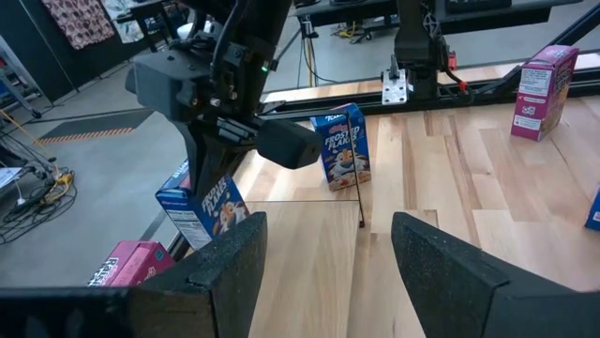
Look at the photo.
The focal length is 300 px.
- the spot at [367, 131] camera depth: 0.611 m
- the spot at [5, 173] distance to camera: 2.577 m
- the spot at [304, 287] z-depth: 0.321 m
- the spot at [367, 248] or the spot at [151, 261] in front: The spot at [151, 261]
- the spot at [4, 227] depth from viewpoint: 2.297 m
